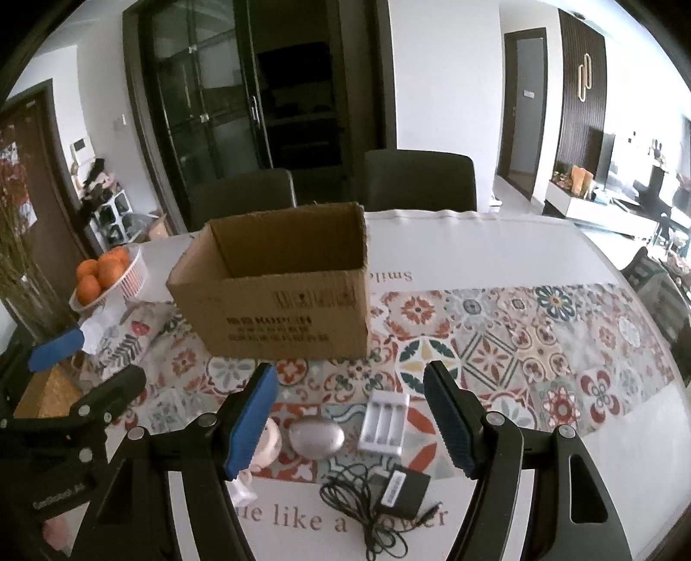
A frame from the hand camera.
distance the white battery charger at <384, 421> and the black power adapter at <401, 490>
Report lengths in centimeters. Just the number. -> 8.6
what depth is the white battery charger at <384, 421> at
Report lengths in centimeters. Just the number. -> 27.1
camera distance: point <362, 113> less than the black power adapter at <401, 490>? Return a boolean. -> false
Pick the farther one: the table at <497, 254> or the open cardboard box at <277, 297>. -> table
distance the table at <497, 254> and point <353, 183>
Report lengths in centimeters. Just the number. -> 133.2
Identify the one closer to the camera: point <309, 262> or point <297, 437>. -> point <297, 437>
